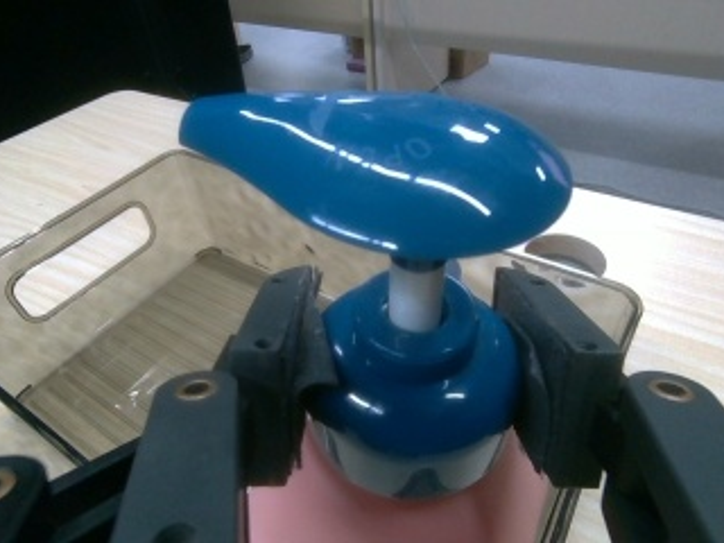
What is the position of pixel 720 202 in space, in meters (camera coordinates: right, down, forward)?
(0.991, -0.191, 1.358)

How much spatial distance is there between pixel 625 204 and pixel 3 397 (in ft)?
1.214

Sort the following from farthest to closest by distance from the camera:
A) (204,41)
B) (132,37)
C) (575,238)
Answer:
(204,41)
(132,37)
(575,238)

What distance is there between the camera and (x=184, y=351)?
10.89 inches

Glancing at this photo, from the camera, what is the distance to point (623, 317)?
0.184 metres

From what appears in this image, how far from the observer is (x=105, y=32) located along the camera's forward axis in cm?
113.0

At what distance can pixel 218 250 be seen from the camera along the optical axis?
1.103ft

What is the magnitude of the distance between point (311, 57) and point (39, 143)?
2.177 meters

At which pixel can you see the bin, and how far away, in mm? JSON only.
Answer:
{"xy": [82, 261], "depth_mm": 345}

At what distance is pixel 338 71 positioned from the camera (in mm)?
2296

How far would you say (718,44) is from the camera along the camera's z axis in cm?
117.6

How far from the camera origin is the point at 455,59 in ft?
6.695

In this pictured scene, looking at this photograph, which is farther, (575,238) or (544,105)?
(544,105)

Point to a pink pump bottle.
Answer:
[410,374]

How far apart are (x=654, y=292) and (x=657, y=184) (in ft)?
4.508

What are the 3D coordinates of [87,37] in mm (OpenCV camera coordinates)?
(-624, -532, 1101)

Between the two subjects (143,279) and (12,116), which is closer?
(143,279)

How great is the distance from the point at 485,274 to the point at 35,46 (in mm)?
1181

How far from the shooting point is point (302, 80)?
2253 millimetres
